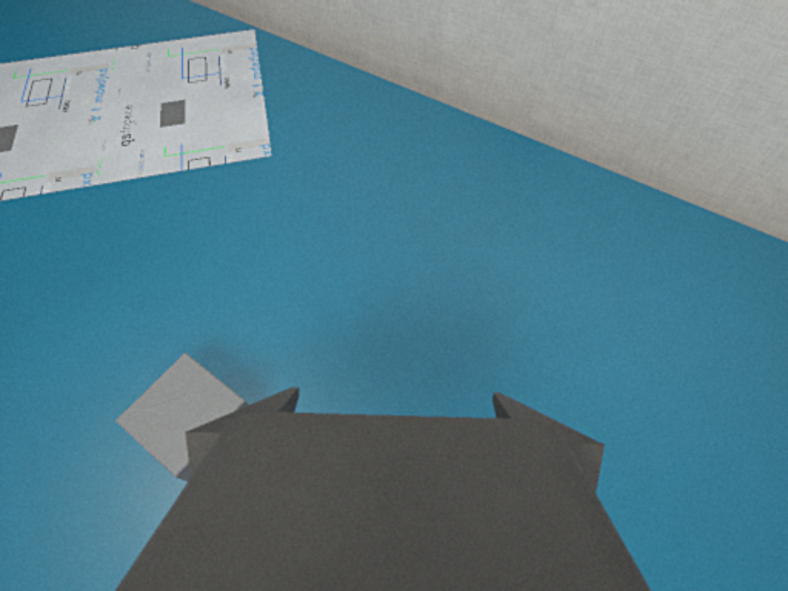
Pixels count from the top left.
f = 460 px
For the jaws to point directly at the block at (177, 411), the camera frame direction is down.
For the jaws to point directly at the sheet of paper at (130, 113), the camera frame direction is up.
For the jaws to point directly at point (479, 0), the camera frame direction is up.
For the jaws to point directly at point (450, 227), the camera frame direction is up.
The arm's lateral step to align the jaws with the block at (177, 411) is 120 mm to the left.
